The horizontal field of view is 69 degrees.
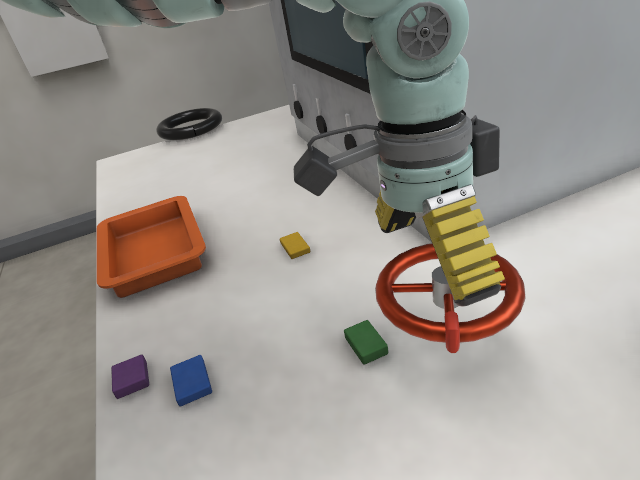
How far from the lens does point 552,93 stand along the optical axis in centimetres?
56.4

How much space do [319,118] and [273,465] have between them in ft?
1.943

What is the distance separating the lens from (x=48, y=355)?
1.740m

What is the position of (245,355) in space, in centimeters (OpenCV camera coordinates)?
(-8.1, 12.6, 51.1)

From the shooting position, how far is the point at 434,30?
0.896ft

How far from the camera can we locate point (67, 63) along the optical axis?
216.1 centimetres

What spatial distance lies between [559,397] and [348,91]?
0.481m

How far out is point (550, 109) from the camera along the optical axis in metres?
0.574

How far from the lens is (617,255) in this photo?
1.790ft

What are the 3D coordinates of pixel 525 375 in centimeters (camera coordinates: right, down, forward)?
(19.0, 12.5, 43.2)

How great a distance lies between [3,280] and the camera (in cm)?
224.7

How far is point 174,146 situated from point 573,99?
85.3cm

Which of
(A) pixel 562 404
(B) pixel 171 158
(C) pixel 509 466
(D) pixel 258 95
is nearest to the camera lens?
(C) pixel 509 466

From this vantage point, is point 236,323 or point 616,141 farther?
point 616,141

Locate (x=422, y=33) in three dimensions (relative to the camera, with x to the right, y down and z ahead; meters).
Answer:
(0.060, -0.120, 0.272)

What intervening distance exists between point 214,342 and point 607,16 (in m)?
0.591

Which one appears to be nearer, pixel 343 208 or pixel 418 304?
pixel 418 304

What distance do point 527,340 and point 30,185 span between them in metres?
2.623

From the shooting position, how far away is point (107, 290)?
25.93 inches

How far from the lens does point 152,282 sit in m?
0.641

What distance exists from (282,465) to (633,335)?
352 millimetres

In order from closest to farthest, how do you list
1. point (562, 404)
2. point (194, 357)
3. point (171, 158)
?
1. point (562, 404)
2. point (194, 357)
3. point (171, 158)

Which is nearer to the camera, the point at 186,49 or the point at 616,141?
the point at 616,141
